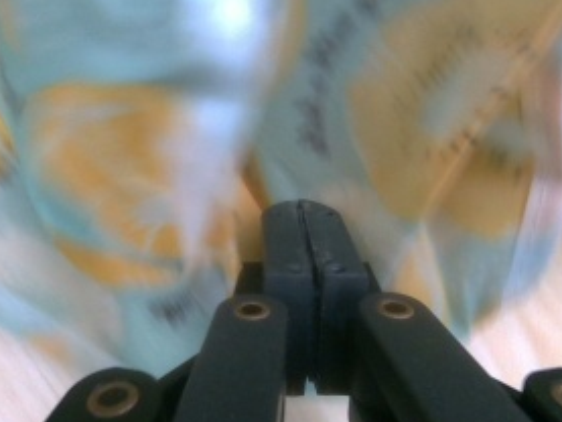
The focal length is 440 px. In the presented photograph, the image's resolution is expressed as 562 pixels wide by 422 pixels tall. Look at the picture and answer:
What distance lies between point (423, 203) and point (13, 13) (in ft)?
0.324

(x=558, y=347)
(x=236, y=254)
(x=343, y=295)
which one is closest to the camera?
(x=343, y=295)

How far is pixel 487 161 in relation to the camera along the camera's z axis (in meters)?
0.104

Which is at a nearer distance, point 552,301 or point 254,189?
point 254,189

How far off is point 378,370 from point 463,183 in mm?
59

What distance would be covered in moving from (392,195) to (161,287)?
0.186 feet

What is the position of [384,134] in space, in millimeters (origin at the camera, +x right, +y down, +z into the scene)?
(24, -18, 105)

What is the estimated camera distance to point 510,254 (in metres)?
0.105

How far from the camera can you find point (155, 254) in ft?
0.310

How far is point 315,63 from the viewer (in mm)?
104

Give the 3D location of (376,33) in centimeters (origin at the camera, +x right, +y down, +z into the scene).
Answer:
(2.2, -4.1, 10.4)

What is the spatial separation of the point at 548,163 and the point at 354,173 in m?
0.044

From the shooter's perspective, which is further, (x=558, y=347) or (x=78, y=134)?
(x=558, y=347)

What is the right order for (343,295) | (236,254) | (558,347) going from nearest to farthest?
(343,295)
(236,254)
(558,347)

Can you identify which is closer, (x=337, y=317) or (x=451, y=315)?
(x=337, y=317)

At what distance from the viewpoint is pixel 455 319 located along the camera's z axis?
10.4 centimetres

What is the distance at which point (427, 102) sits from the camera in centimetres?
10.3

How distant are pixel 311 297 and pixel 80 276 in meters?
0.050

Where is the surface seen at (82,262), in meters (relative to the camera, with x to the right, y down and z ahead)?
(-0.043, 0.011, 0.092)

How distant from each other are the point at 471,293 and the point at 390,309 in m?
0.042

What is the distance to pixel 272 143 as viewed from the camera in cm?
10.4

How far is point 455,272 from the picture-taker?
4.09 inches

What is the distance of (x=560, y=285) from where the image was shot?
135mm
